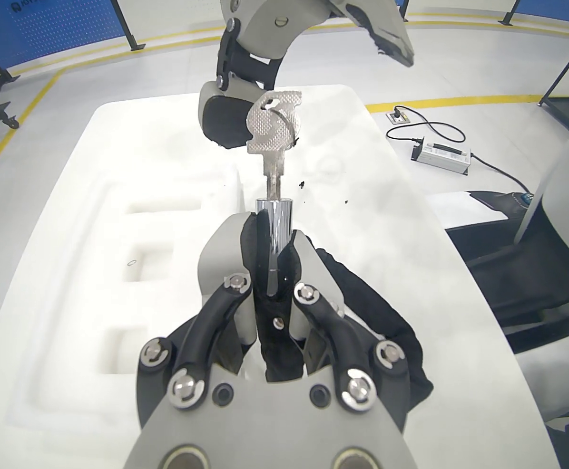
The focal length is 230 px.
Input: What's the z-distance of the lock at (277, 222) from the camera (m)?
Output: 0.106
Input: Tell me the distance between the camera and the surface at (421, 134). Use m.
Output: 1.426
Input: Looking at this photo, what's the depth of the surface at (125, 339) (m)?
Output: 0.209
